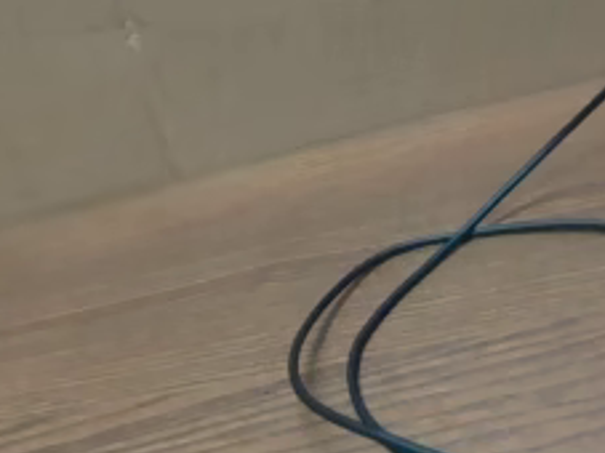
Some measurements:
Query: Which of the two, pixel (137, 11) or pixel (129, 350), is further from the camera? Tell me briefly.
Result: Pixel (137, 11) is deeper.
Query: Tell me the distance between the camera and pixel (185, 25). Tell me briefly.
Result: Pixel (185, 25) sits about 60.3cm away.
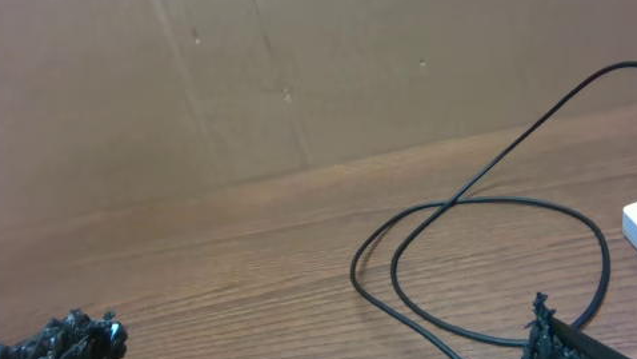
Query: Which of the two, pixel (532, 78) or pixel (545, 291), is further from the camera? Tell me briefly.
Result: Pixel (532, 78) is deeper.
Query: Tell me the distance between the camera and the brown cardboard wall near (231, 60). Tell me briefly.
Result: The brown cardboard wall near (231, 60) sits about 61.2cm away.
